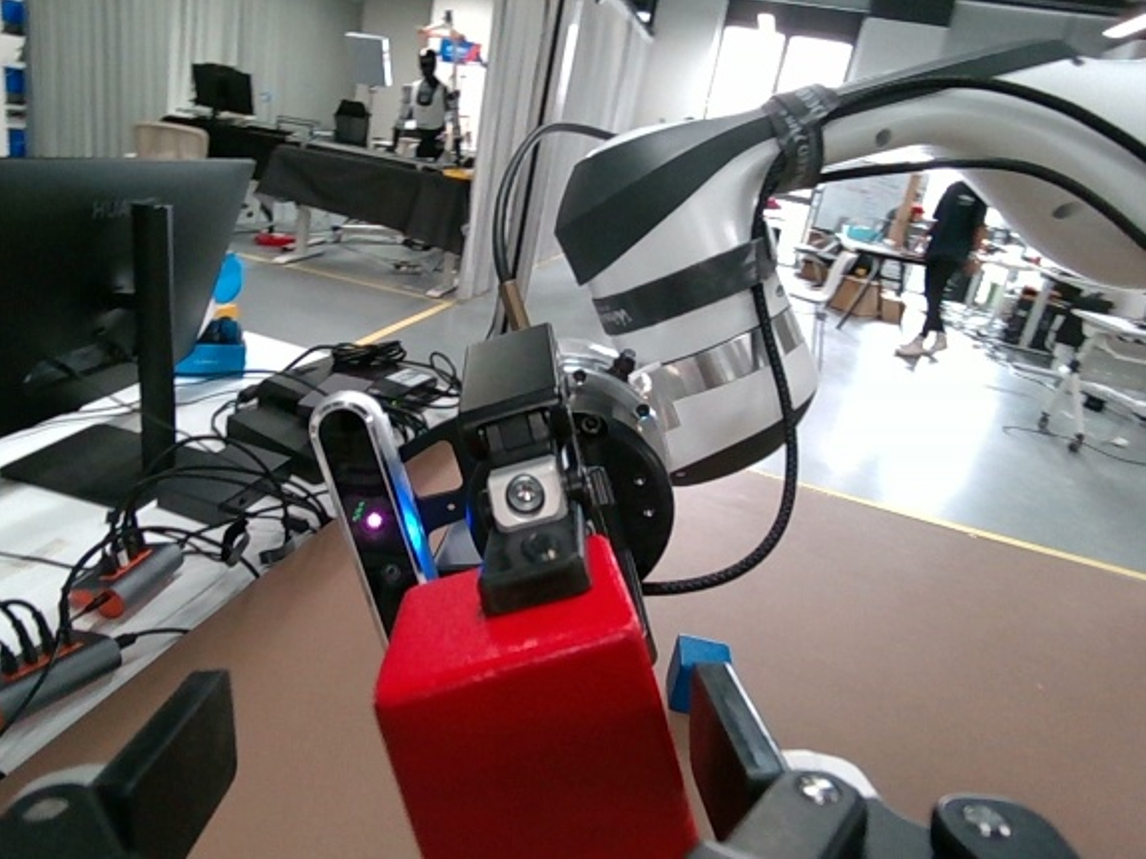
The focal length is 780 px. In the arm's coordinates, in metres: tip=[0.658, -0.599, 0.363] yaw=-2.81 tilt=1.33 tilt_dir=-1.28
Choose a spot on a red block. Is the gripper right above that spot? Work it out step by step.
Red block: pixel (523, 724)
Going straight down, the gripper lands at: (466, 681)
Offset right in the image ≈ 0.010 m
Offset up in the image ≈ -0.023 m
Image right, in the arm's axes = (cos(yaw), sin(yaw)) = (cos(-2.81), sin(-2.81)) = (-0.946, -0.326)
Image up, in the arm's axes = (-sin(yaw), cos(yaw)) = (0.326, -0.946)
Move = offset right * image right + offset up * image up = 0.010 * (-0.946, -0.326) + (-0.023) * (0.326, -0.946) = (-0.017, 0.018) m
Target = tip + move = (0.658, -0.599) + (-0.017, 0.018) = (0.641, -0.581) m
Length of the move = sqrt((-0.017)^2 + 0.018^2) = 0.025 m
Lined up (within 0.02 m)? 0.025 >= 0.02, so no
